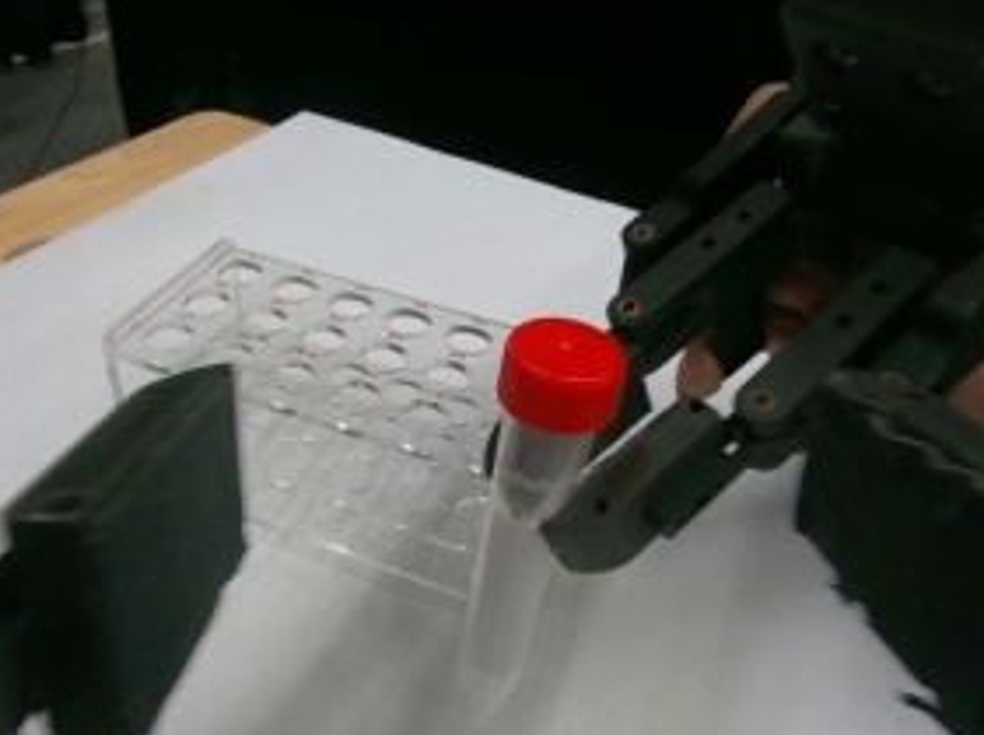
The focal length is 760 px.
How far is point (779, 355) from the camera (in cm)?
14.8
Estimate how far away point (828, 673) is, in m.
0.271
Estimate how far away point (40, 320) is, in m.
0.376
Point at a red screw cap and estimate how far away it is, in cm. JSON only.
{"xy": [562, 376], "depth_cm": 12.4}
